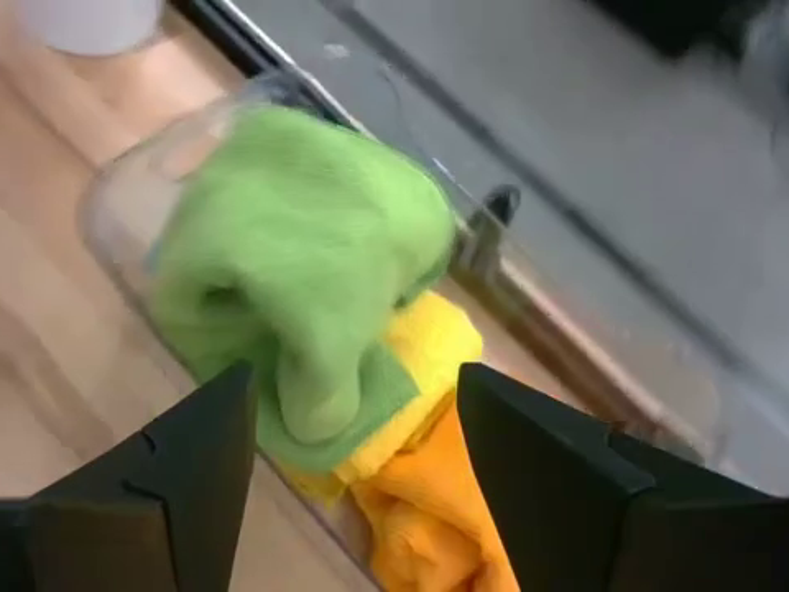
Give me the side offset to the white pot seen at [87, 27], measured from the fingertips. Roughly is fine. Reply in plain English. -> To line the gripper up with the white pot, it needs to move 16 cm to the left.
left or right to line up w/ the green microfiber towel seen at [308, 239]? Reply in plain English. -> To center on the green microfiber towel, the arm must translate left.
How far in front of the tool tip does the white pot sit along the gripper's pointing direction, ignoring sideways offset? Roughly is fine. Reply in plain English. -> Along where the gripper points, the separation between its tips and the white pot is 27 cm.
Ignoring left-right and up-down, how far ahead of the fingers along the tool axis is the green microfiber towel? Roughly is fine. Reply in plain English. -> The approach depth from the fingertips to the green microfiber towel is about 8 cm.
